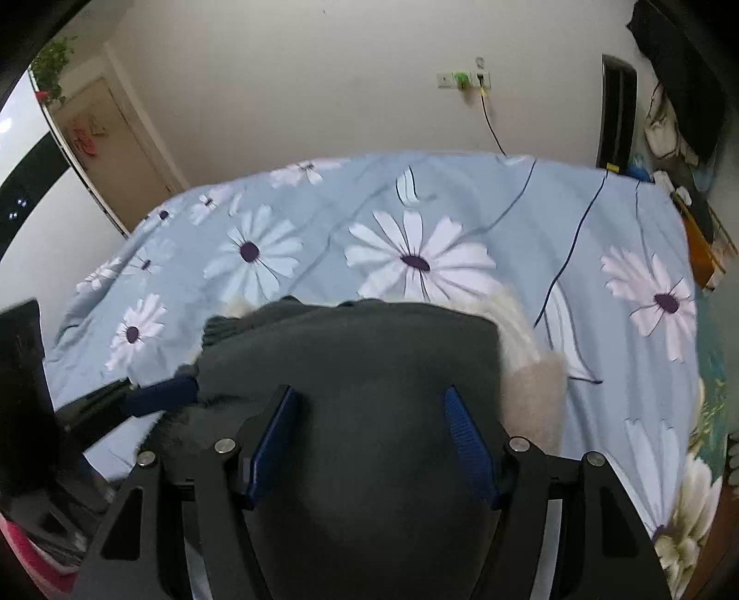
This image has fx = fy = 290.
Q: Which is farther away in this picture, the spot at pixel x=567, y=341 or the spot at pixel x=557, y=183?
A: spot at pixel x=557, y=183
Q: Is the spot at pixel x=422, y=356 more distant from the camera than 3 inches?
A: yes
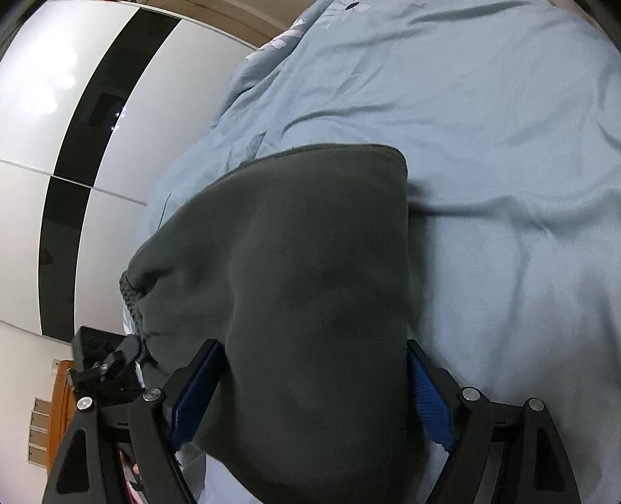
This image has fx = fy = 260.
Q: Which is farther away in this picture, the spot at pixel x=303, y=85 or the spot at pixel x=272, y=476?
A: spot at pixel x=303, y=85
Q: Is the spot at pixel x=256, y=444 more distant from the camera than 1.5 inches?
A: yes
